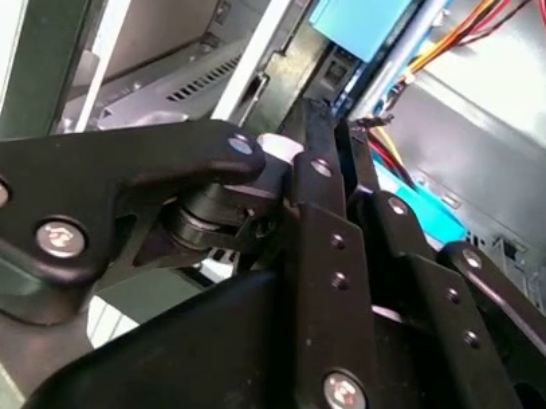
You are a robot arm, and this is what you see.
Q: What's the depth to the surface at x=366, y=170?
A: Its depth is about 13.9 centimetres.
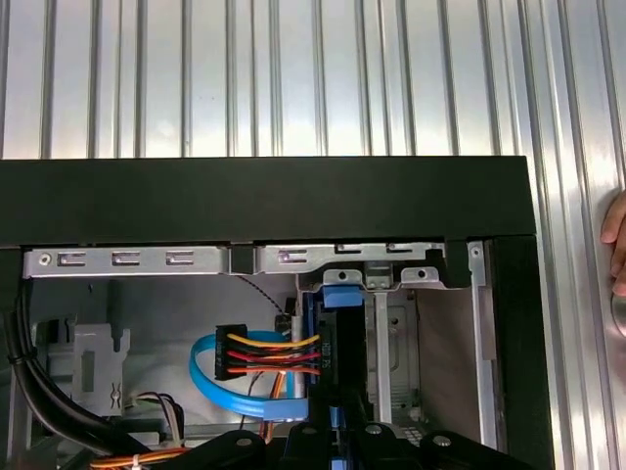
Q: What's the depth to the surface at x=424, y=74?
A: Its depth is about 35.5 centimetres.
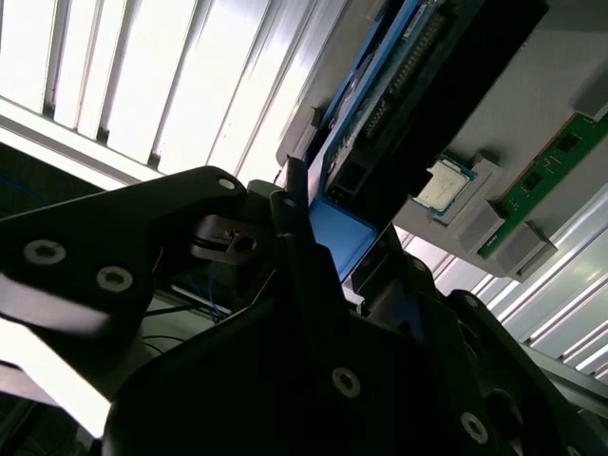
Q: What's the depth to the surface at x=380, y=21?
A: Its depth is about 20.4 centimetres.
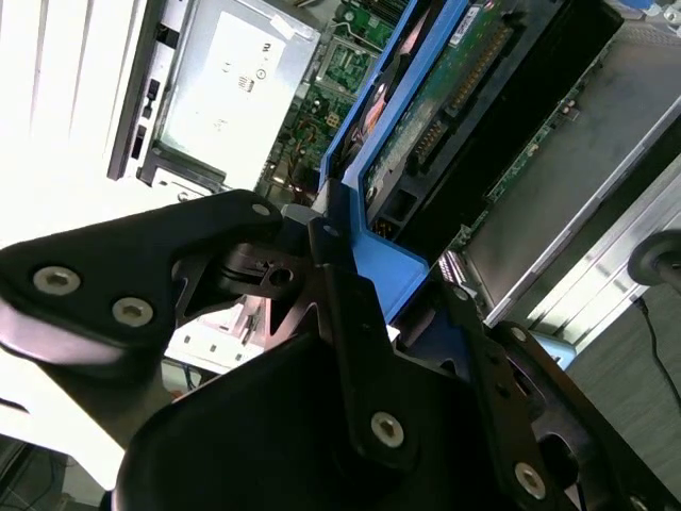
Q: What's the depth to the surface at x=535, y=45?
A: Its depth is about 10.6 centimetres.
